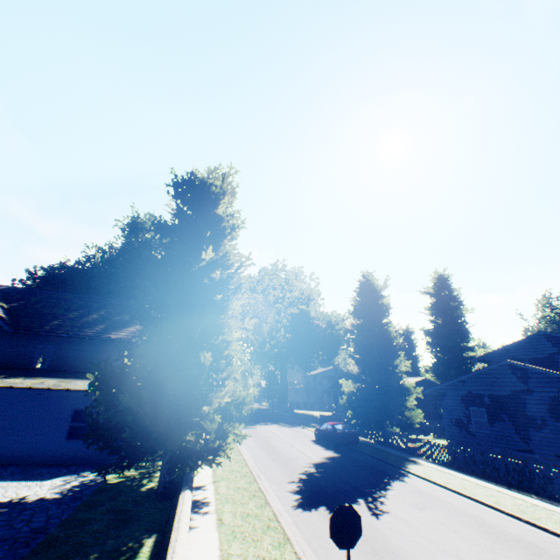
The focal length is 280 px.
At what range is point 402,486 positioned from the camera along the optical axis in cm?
1323

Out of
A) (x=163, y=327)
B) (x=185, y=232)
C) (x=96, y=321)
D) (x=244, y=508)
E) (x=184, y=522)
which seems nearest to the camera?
(x=184, y=522)

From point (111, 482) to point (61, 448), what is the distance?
468cm

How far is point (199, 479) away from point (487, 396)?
1992 centimetres

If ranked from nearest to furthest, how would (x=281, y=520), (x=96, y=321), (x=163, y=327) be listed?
(x=281, y=520) → (x=163, y=327) → (x=96, y=321)

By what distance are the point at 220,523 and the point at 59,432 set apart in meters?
11.2

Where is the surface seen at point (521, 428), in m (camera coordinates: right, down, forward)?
(15.60, 9.60, 18.12)

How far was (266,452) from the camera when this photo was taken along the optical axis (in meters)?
18.8

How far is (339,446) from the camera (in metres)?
22.3

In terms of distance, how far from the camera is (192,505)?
9742 millimetres

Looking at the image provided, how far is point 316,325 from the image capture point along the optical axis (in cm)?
5812

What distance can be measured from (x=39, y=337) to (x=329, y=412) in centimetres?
5338

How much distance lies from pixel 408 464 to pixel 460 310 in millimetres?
38996

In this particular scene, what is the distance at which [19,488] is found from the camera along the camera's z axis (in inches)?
418

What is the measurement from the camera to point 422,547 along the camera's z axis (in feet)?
26.2

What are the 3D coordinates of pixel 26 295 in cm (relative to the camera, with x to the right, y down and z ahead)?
(-2167, 131, 2395)

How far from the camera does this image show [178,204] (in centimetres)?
1556

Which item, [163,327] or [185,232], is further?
[185,232]

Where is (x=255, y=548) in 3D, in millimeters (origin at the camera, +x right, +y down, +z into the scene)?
(-629, 7015, 7324)

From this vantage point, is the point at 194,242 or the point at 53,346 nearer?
the point at 194,242

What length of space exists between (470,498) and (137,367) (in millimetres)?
15353

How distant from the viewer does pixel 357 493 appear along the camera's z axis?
1208cm

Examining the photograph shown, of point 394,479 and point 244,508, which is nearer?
point 244,508
